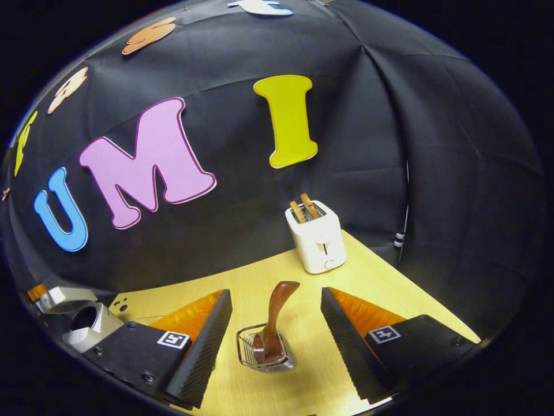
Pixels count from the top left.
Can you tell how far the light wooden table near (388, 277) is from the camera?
35.4 centimetres
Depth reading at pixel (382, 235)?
61.0 centimetres
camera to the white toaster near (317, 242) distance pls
42.1 centimetres
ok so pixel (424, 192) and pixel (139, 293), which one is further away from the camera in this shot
pixel (139, 293)
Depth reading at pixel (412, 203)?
51.3 centimetres
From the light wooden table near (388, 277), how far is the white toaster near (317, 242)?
20.7 centimetres
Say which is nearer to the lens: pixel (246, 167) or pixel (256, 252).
pixel (246, 167)
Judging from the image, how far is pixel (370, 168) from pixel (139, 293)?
106.5 centimetres
